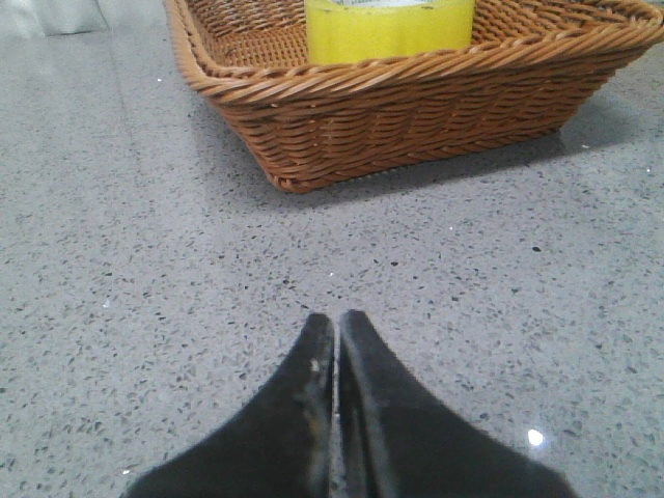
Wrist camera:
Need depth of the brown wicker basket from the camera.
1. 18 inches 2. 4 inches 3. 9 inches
3
